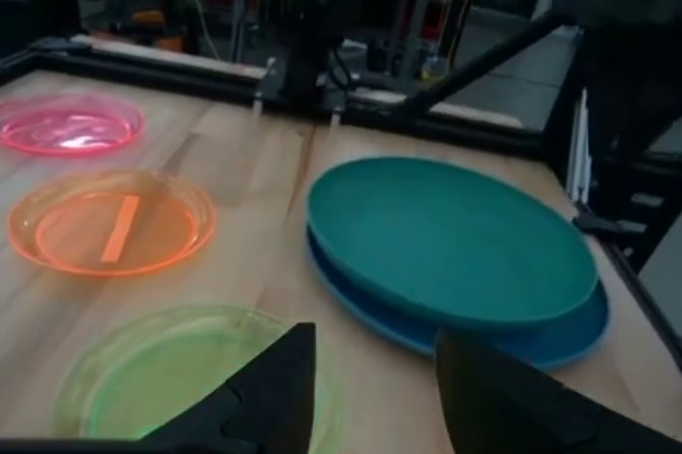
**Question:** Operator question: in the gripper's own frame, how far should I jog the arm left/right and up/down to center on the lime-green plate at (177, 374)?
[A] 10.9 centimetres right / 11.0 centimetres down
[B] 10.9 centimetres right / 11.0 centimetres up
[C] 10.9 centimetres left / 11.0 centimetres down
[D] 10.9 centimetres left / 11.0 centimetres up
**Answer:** [C] 10.9 centimetres left / 11.0 centimetres down

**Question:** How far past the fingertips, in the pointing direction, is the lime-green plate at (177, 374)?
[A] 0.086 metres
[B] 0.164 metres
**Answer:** [B] 0.164 metres

